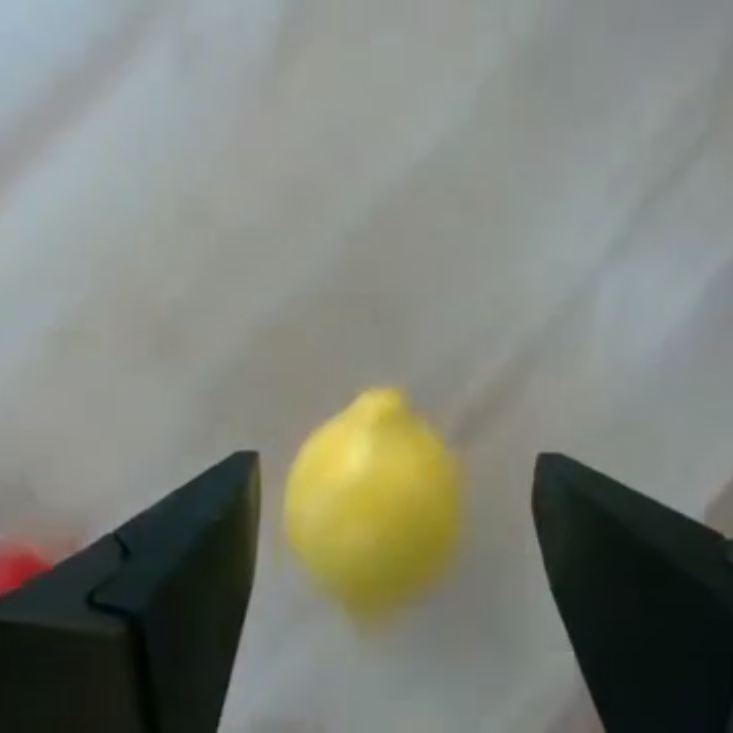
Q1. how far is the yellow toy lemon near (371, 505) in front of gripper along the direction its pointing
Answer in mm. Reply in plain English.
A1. In the gripper's forward direction, the gap from the tips to the yellow toy lemon near (371, 505) measures 35 mm.

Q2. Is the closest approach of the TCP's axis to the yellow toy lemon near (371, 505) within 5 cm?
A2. Yes.

